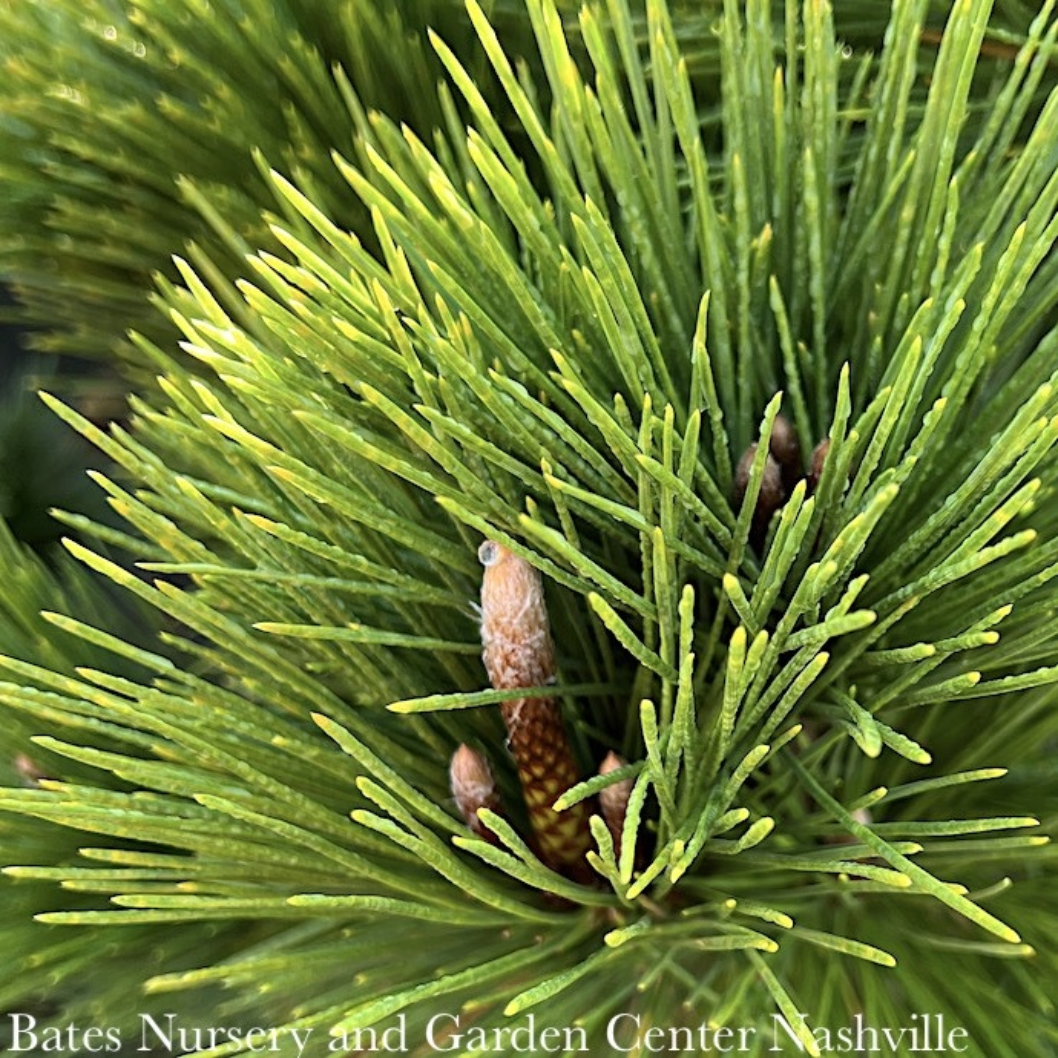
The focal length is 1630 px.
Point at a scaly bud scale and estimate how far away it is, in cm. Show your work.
Position in the image: (531, 715)
Edges: (491, 540), (568, 871)
Size in pixels = √((568 - 491)² + (871 - 540)²) = 340 px
Actual size ≈ 3.8 cm
Distance from the camera = focal length × actual size / size in pixels = 1630 × 3.8 / 340 = 18.2 cm
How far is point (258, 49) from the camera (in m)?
0.227
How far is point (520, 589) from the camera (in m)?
0.177
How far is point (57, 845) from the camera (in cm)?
21.6
